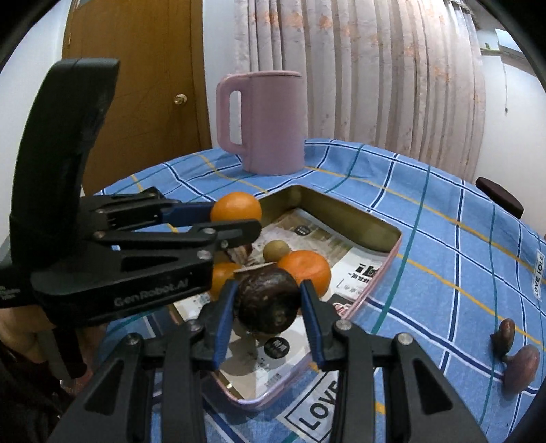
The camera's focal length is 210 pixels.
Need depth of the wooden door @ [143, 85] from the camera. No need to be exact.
approximately 27 in
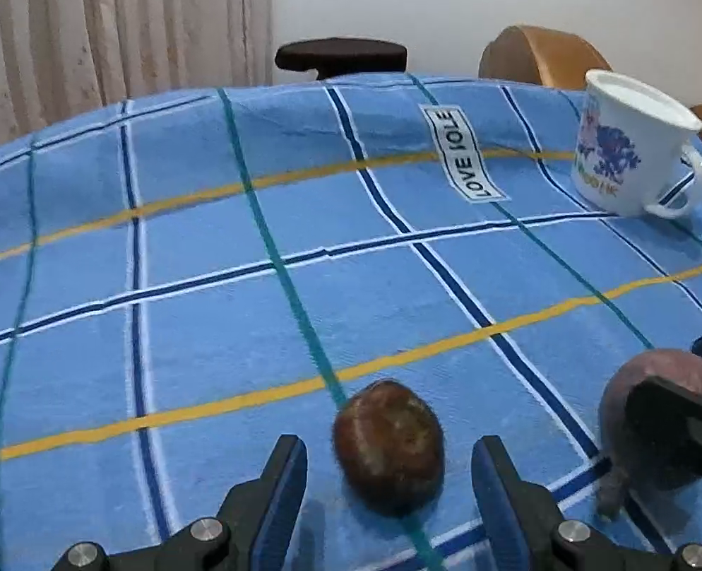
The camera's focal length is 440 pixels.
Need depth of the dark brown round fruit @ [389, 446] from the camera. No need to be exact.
approximately 5 in
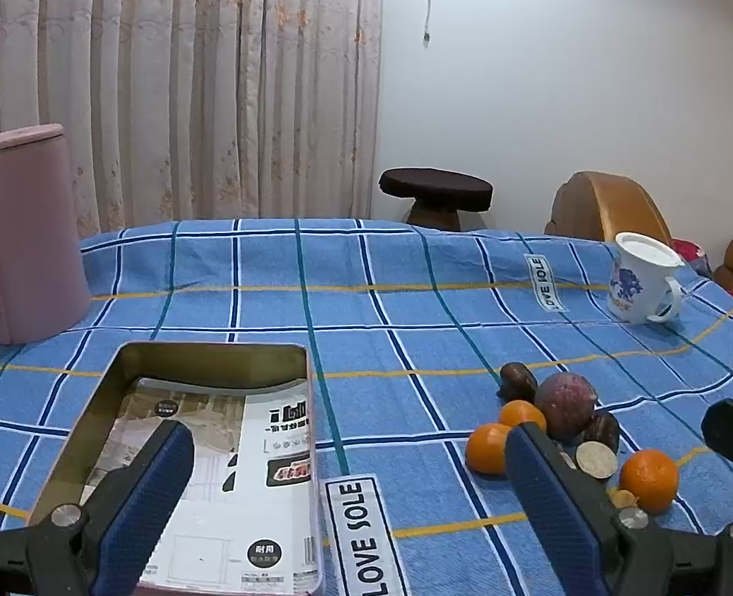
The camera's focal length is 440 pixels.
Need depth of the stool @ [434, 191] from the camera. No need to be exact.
approximately 85 in
